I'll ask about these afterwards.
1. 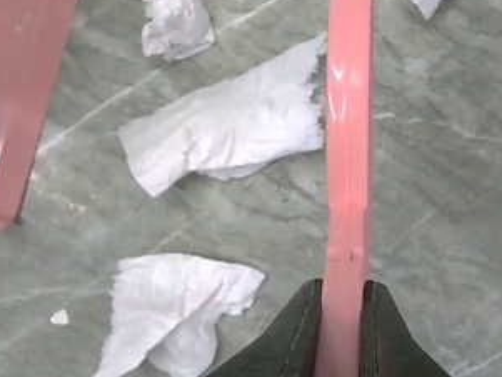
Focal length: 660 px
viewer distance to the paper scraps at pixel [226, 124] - 13 inches
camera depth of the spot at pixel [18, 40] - 14 inches
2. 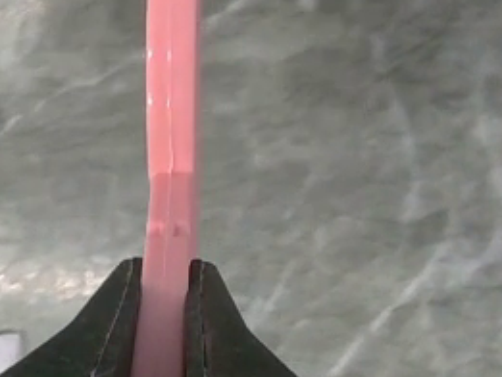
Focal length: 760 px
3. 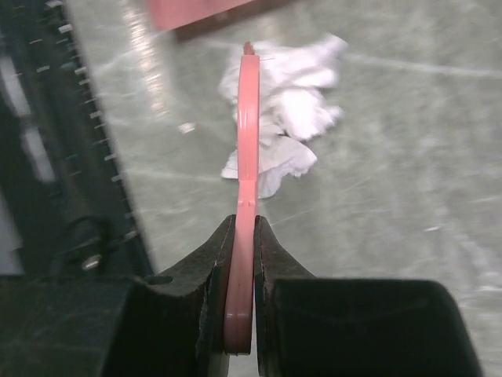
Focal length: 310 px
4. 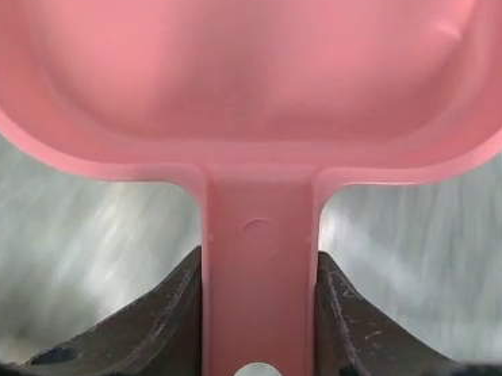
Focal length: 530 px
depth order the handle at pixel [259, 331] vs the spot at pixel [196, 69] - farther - The spot at pixel [196, 69]
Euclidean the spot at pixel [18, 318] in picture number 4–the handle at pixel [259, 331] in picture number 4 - 5 inches
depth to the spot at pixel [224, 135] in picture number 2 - 14 inches
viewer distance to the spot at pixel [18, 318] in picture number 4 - 9 inches
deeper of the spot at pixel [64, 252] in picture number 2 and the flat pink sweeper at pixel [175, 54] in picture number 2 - The spot at pixel [64, 252] in picture number 2
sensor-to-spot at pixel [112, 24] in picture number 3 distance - 11 inches
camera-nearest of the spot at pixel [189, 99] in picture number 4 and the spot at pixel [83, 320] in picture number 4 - The spot at pixel [189, 99] in picture number 4
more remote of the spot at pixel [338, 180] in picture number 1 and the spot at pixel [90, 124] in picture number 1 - The spot at pixel [90, 124] in picture number 1
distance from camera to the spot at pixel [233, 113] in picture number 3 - 12 inches
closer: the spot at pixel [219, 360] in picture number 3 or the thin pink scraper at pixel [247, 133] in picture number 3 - The spot at pixel [219, 360] in picture number 3
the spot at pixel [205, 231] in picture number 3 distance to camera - 12 inches
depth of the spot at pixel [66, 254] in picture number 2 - 15 inches
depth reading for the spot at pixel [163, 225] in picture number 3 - 12 inches
